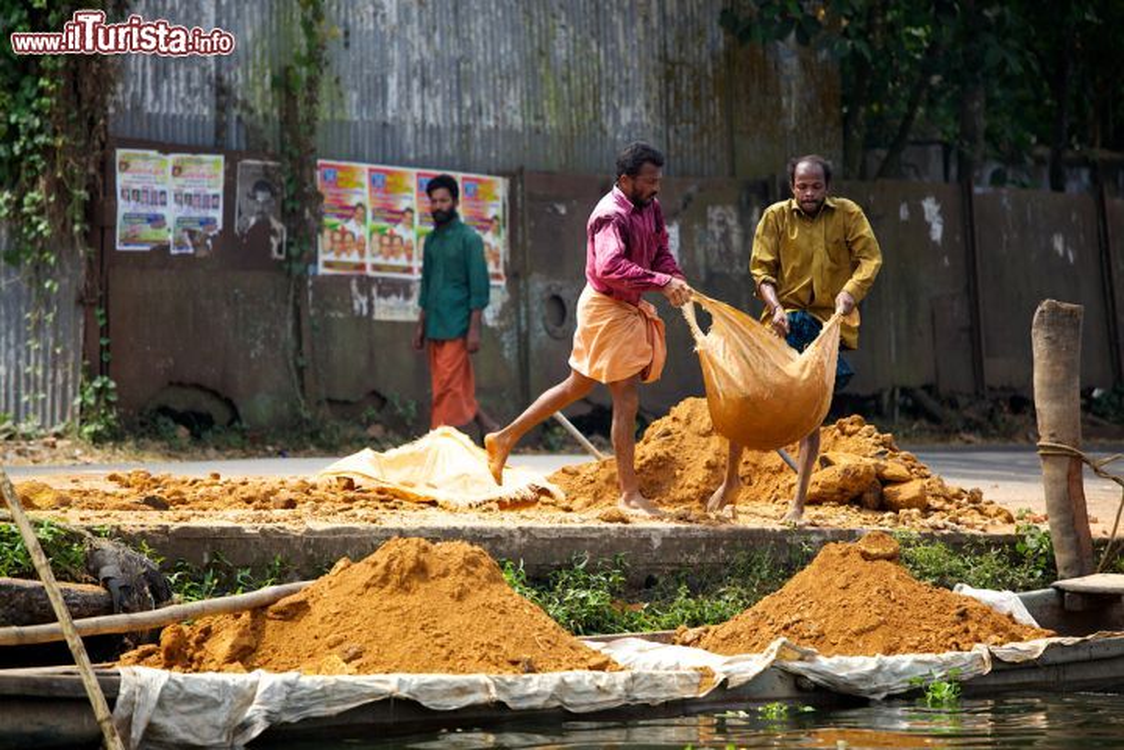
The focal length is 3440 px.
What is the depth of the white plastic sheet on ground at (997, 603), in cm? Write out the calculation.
Endpoints: (955, 584), (1039, 624)
Actual size ≈ 38.9 cm
Size in the image = √((1039 − 955)² + (624 − 584)²) = 93 px
Depth = focal length × actual size ÷ size in the image = 3440 × 38.9 ÷ 93 = 1438.9 cm
